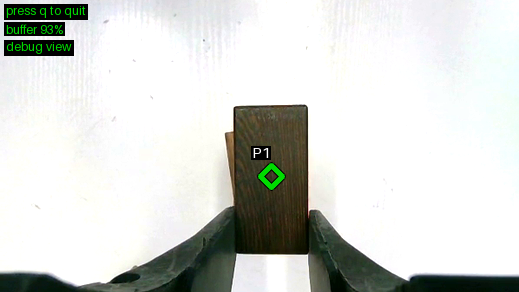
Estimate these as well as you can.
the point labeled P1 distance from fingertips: 0.02 meters
